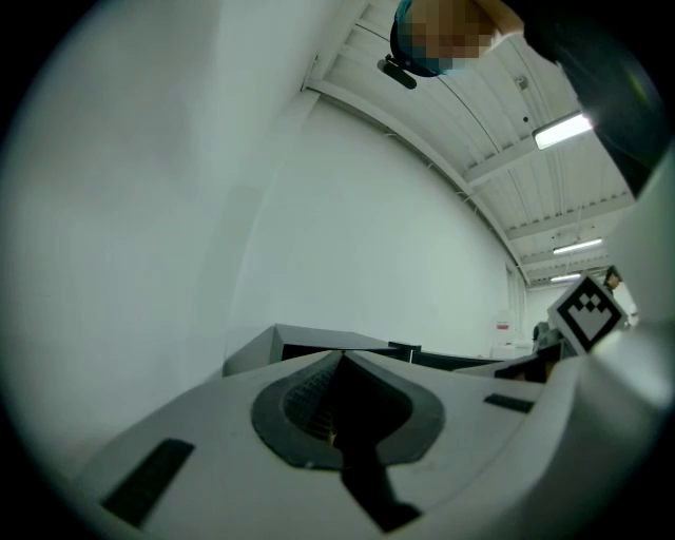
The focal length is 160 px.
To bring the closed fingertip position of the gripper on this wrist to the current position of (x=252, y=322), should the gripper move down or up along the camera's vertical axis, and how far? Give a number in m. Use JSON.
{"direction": "down", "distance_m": 0.160}

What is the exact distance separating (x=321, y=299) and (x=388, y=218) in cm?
71.0

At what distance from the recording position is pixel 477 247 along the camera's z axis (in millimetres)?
1724

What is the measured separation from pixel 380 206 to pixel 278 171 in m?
0.67

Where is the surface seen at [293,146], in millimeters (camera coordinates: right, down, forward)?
(-272, -748, 803)

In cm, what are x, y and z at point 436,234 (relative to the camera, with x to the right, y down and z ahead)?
(87.3, -31.2, 128.1)

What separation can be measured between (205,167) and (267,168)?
0.29 metres

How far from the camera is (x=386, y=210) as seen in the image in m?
1.04

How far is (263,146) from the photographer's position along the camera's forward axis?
0.67 meters

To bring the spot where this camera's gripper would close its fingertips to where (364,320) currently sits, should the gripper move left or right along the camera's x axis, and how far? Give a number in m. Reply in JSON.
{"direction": "right", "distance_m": 0.129}

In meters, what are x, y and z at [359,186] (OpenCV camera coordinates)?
(0.134, -0.547, 0.968)

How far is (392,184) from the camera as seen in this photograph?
3.730 ft

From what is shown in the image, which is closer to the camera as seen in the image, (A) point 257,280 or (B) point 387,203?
(A) point 257,280

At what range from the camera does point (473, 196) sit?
6.075ft

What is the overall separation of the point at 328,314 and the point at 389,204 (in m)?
0.87

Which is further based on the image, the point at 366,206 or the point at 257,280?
the point at 366,206

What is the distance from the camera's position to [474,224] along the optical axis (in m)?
1.82

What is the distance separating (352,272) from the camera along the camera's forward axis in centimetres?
83.6

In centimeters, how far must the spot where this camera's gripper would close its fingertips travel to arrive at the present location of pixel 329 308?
65.1

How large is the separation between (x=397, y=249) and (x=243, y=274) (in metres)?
0.90

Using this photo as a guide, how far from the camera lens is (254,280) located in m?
0.61

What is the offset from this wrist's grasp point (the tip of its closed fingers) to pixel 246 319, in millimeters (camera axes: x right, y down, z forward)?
(-377, 146, 460)

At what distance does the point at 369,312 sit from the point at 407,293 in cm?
33.3

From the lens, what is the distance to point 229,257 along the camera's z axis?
0.56 meters

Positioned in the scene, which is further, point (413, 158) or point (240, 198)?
point (413, 158)

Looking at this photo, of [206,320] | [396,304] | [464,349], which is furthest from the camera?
[464,349]

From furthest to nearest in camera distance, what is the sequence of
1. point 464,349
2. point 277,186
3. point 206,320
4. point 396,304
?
point 464,349
point 396,304
point 277,186
point 206,320
